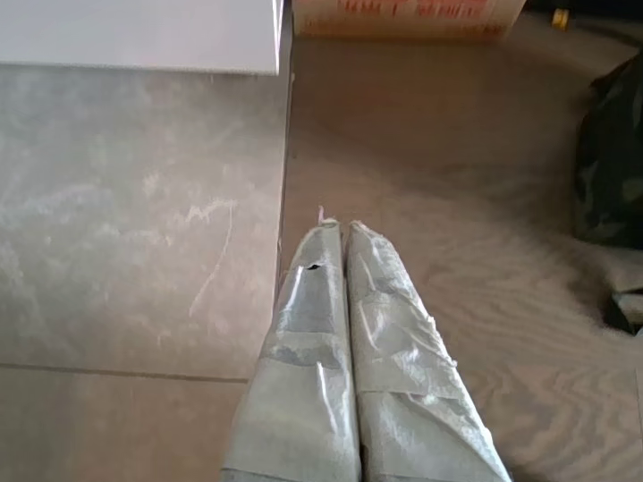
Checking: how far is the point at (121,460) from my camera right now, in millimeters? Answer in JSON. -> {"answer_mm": 644}
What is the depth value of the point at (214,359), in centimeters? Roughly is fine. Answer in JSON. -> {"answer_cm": 69}
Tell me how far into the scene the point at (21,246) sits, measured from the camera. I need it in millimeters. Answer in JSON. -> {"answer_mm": 733}
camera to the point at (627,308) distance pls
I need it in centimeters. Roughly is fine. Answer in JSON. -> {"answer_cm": 73}
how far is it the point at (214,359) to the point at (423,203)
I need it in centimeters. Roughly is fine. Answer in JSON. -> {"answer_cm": 34}
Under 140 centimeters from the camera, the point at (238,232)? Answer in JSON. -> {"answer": true}
